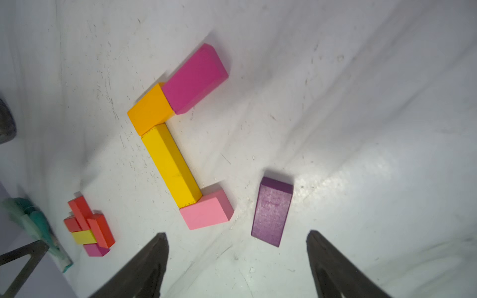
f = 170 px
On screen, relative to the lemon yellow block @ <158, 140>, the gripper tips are lower.
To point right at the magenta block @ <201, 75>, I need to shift 0.030 meters to the left and 0.075 meters up.
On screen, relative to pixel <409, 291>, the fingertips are higher.
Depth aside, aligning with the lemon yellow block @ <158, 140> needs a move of 0.085 meters to the left and 0.012 meters up.
